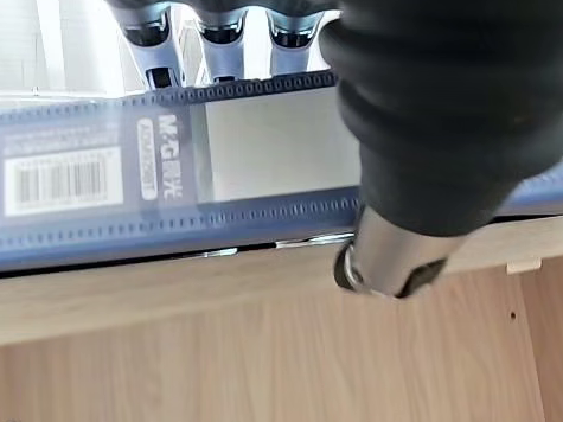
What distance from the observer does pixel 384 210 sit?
7.7cm

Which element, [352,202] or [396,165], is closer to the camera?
[396,165]

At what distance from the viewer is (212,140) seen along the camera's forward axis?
0.101m

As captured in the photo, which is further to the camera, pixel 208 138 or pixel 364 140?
pixel 208 138

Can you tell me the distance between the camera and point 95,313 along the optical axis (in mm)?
98

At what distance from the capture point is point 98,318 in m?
0.098

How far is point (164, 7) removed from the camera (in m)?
0.086

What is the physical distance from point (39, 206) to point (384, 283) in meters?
0.089

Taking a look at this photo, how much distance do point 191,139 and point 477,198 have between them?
70mm

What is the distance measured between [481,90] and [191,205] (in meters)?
0.071

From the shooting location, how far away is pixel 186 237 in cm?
9.7

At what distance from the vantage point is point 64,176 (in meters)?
0.094

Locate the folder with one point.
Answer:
(108, 183)

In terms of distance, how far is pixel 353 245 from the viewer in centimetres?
10.1

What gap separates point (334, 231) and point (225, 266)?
0.034 metres

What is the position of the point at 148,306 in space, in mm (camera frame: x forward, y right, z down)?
(104, -38, 27)

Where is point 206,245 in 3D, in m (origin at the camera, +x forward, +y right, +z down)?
(0.100, -0.021, 0.010)

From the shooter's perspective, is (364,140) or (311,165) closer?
(364,140)
